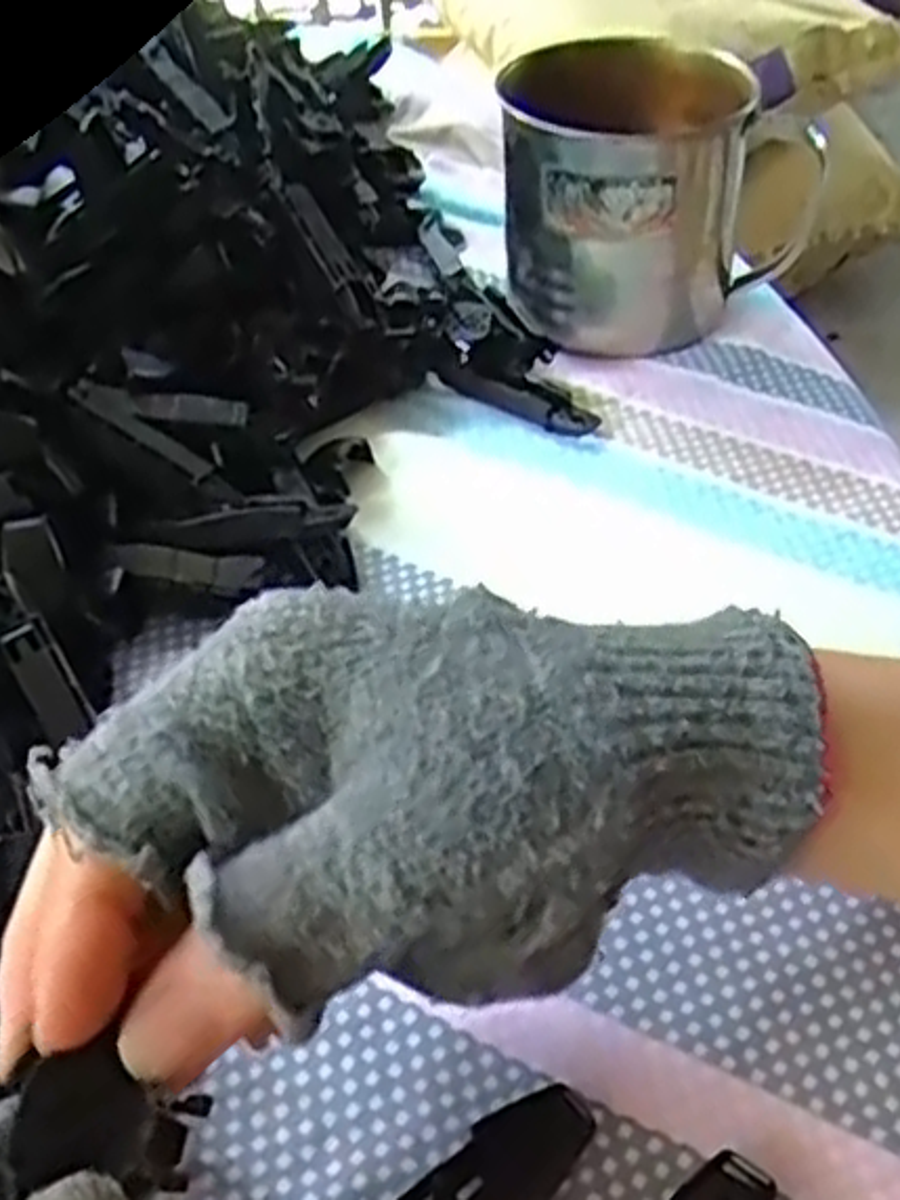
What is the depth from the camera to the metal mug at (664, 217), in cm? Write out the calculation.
Edges: (505, 192), (821, 192)
Physical size across the view: about 11.9 cm
Size in pixels = 821 - 505 = 316 px
Focal length: about 1230 px
Depth = focal length * physical size / size in pixels = 1230 * 11.9 / 316 = 46.3 cm
